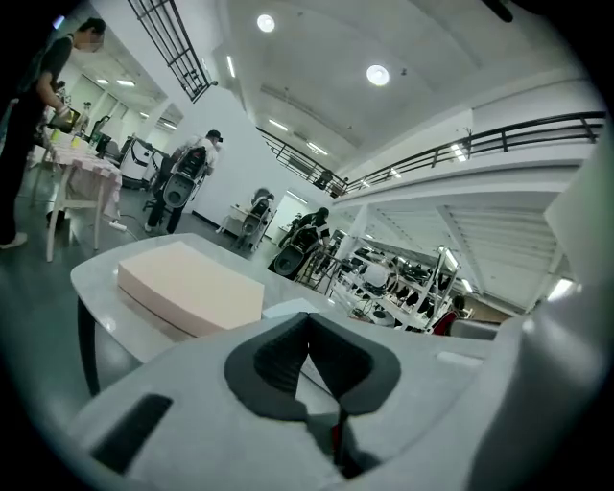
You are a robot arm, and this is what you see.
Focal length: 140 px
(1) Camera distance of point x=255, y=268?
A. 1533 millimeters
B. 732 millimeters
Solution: B
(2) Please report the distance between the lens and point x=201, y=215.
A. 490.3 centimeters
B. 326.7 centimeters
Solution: B
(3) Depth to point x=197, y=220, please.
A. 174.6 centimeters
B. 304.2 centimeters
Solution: B
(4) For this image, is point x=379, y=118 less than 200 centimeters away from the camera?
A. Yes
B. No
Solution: B
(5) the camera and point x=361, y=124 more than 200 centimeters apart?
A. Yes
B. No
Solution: A
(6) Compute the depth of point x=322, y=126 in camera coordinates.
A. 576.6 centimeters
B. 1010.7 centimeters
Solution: A
